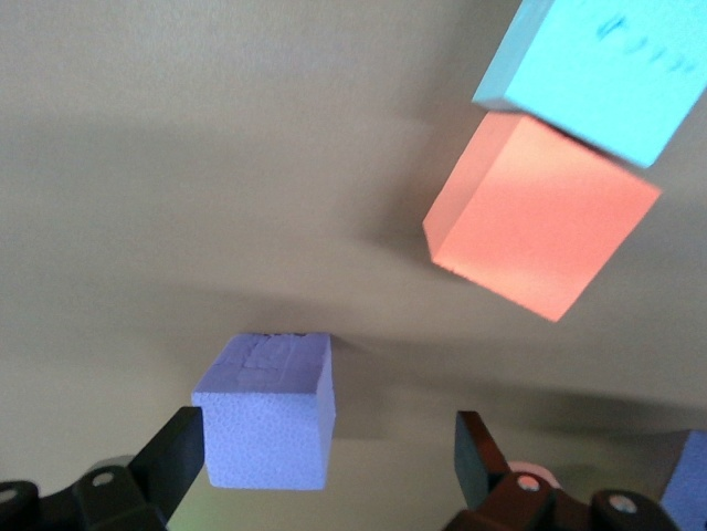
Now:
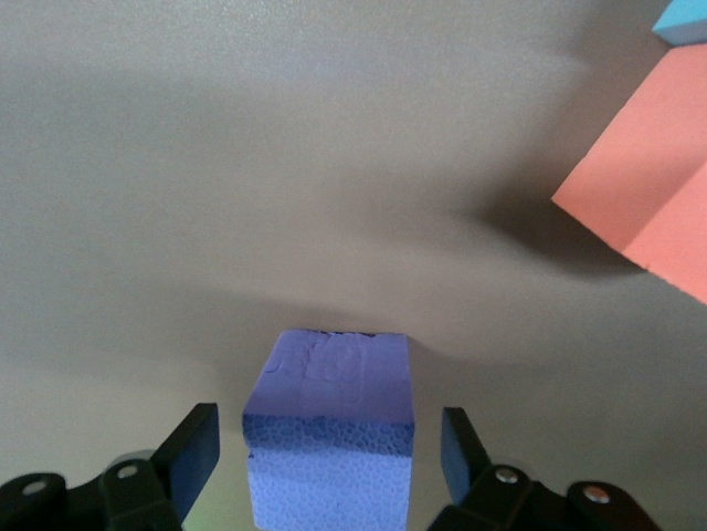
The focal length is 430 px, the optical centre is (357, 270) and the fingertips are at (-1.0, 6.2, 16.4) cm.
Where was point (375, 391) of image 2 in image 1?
[292, 373]
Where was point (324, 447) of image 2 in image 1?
[253, 414]
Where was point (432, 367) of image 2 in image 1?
[353, 358]
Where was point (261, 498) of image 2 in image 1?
[212, 459]
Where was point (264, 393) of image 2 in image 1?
[210, 378]
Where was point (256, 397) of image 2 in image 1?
[204, 382]
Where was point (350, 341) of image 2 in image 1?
[285, 340]
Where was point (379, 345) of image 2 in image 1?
[306, 342]
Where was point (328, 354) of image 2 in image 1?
[265, 350]
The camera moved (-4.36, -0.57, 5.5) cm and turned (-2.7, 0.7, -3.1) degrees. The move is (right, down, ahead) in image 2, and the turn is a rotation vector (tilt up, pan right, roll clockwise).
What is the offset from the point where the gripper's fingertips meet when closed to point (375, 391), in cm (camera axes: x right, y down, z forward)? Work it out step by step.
In image 1: (292, 373)
Lens distortion: small
With the camera's turn undone = (292, 373) rotated by (2.7, -0.7, 3.1) degrees = (282, 348)
Shift in x = 282 - 375 = -93 px
Pixels from centre = 282 - 357 = -75 px
Depth = (focal length * move right - pixels from centre * move ahead) / shift = (430 * (-4.36) - (-75) * 5.5) / (-93) = (-1874.8 - (-412.5)) / (-93) = -1462.3 / (-93) = 15.7 cm
Right of the camera = (x - centre x) * depth / focal length = (375 - 357) * 15.7 / 430 = 0.7 cm
Down from the camera = (y - centre y) * depth / focal length = (391 - 270) * 15.7 / 430 = 4.4 cm
From the fingertips = (right, down, depth) - fingertips = (0.7, 4.4, 15.7) - (-1.0, 6.2, 16.4) = (1.7, -1.8, -0.7) cm
Would closing now pinch that exact spot? no
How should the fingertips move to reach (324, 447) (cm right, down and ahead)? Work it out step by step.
In image 1: (253, 414)
Lens distortion: small
With the camera's turn undone = (253, 414) rotated by (2.7, -0.7, 3.1) degrees = (242, 386)
Shift in x = 242 - 324 = -82 px
Pixels from centre = 242 - 357 = -115 px
Depth = (focal length * move right - pixels from centre * move ahead) / shift = (430 * (-4.36) - (-115) * 5.5) / (-82) = (-1874.8 - (-632.5)) / (-82) = -1242.3 / (-82) = 15.1 cm
Right of the camera = (x - centre x) * depth / focal length = (324 - 357) * 15.1 / 430 = -1.2 cm
Down from the camera = (y - centre y) * depth / focal length = (447 - 270) * 15.1 / 430 = 6.2 cm
From the fingertips = (right, down, depth) - fingertips = (-1.2, 6.2, 15.1) - (-1.0, 6.2, 16.4) = (-0.2, 0.0, -1.3) cm
Would closing now pinch that exact spot? yes
